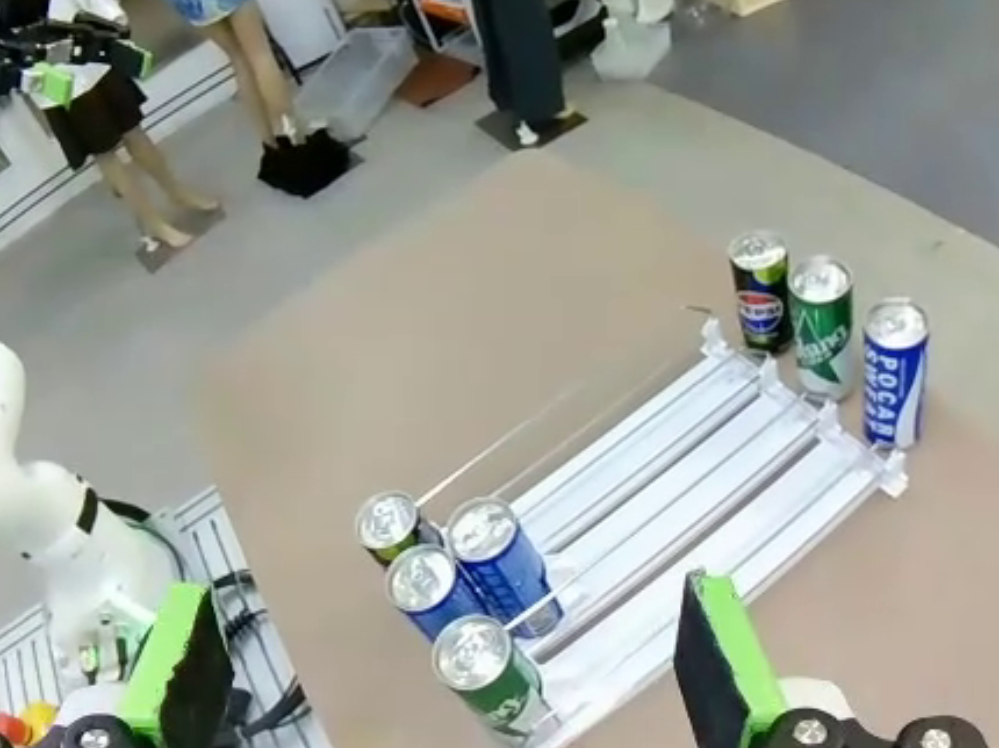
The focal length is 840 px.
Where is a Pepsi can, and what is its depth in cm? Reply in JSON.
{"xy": [430, 588], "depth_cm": 54.9}
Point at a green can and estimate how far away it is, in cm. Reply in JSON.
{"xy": [823, 310], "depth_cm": 62.3}
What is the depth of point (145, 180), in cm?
345.7
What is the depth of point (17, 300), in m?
3.535
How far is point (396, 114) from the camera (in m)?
3.335
